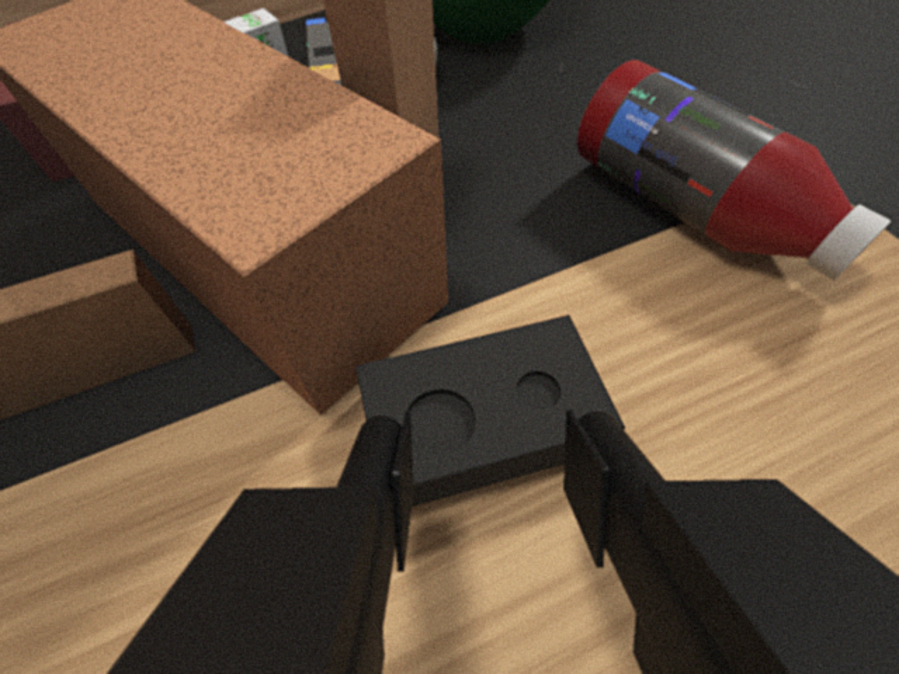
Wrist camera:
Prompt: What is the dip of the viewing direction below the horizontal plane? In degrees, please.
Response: 56°

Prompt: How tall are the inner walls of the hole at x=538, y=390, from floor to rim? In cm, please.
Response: 0.3cm

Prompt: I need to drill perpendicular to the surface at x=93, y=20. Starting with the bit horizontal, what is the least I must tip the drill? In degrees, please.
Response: 90°

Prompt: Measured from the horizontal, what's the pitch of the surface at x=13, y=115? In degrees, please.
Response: 90°

